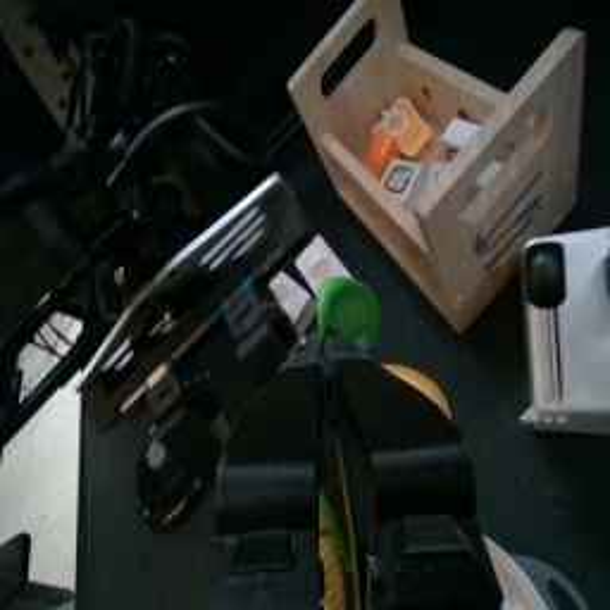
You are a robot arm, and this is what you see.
In this image, the depth of the surface at (468,270) is roughly 11.5 inches.
The camera's distance to the surface at (249,494) comes out to 2.8 inches.
The straight-line distance between the surface at (468,270) and the surface at (525,442) is 4.4 inches.
The camera sees the surface at (377,194) at a depth of 12.9 inches.
The distance from the camera to the surface at (265,554) is 2.7 inches.
